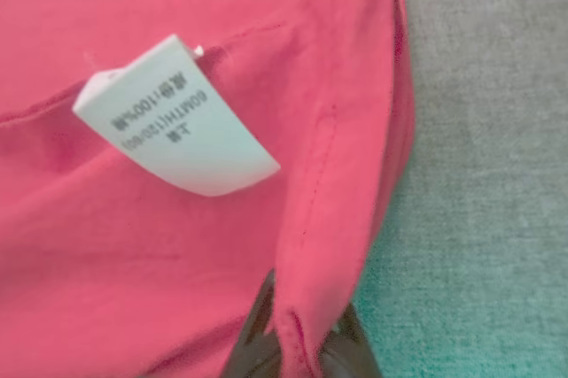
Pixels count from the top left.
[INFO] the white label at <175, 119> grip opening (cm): 2.4
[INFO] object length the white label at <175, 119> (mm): 35
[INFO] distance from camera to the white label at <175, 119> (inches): 3.5
